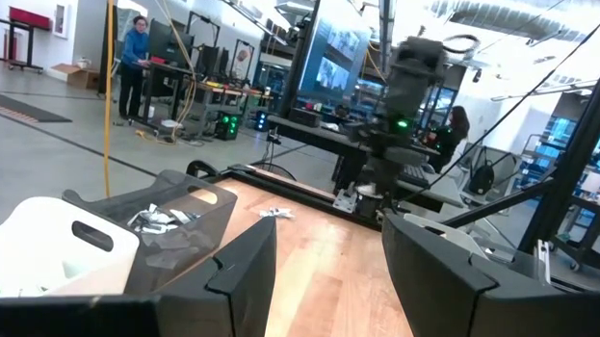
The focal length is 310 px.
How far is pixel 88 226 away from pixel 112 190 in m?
2.432

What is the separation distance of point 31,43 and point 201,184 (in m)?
6.870

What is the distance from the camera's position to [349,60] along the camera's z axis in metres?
1.500

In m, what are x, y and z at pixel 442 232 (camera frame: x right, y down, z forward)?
(0.297, 0.133, 0.647)

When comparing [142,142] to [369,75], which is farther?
[369,75]

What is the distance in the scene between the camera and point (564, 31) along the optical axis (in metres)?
3.651

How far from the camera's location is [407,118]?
0.510m

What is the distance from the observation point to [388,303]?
46.2cm

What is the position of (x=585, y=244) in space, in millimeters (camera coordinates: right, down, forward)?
(3294, 874, 3570)

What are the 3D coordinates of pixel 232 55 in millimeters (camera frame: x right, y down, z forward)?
(-1109, -1860, 5134)

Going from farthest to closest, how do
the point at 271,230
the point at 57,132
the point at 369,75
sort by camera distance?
1. the point at 369,75
2. the point at 57,132
3. the point at 271,230

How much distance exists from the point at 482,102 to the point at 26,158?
5.515 metres

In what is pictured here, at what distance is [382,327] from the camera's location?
40.4cm

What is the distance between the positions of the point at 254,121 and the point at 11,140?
336.4 cm

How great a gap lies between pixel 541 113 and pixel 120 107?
19.708 feet

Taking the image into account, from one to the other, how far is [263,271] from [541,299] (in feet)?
0.197

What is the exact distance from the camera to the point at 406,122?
515mm

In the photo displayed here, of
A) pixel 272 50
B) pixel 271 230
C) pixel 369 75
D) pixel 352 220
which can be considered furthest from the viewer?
pixel 272 50

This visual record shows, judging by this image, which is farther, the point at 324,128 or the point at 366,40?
the point at 366,40

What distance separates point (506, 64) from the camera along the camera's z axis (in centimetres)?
447.1

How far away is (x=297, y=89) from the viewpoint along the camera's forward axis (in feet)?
3.868

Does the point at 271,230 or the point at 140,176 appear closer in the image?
the point at 271,230

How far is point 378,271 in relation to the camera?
1.819 ft
